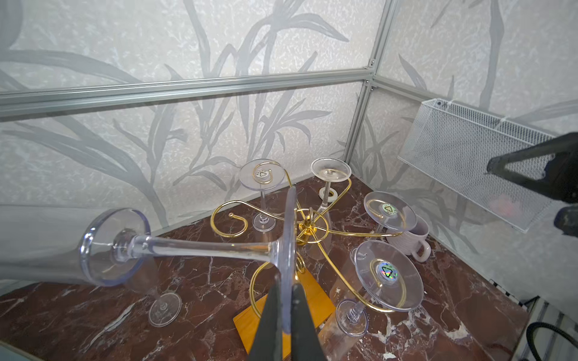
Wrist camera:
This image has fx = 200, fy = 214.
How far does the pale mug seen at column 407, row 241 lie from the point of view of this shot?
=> 60.7 cm
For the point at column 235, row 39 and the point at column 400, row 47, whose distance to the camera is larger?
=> the point at column 400, row 47
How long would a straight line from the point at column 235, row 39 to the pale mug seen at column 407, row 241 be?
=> 70.2 cm
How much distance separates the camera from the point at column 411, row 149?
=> 65.2 cm
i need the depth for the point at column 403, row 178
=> 81.3 cm
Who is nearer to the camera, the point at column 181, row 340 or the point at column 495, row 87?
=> the point at column 181, row 340
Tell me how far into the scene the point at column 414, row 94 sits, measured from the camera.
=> 67.4 cm
